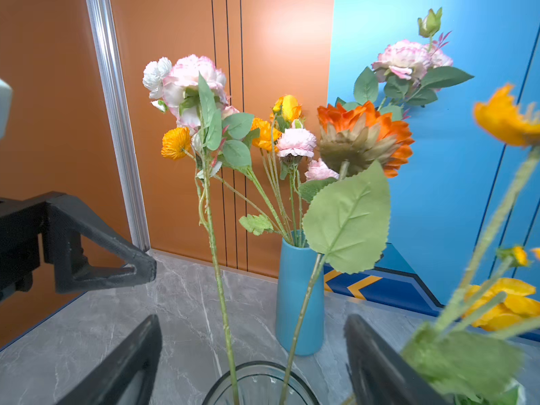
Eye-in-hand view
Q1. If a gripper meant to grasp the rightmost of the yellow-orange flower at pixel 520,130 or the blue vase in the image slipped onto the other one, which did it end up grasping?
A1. The blue vase

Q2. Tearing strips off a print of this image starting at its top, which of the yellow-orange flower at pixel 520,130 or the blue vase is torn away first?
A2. The yellow-orange flower

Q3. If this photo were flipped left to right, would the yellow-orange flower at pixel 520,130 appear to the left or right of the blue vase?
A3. Left

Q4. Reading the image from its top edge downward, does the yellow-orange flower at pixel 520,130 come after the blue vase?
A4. No

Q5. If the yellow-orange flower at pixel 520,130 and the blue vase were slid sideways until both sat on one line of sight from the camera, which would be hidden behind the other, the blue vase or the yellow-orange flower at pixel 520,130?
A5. The blue vase

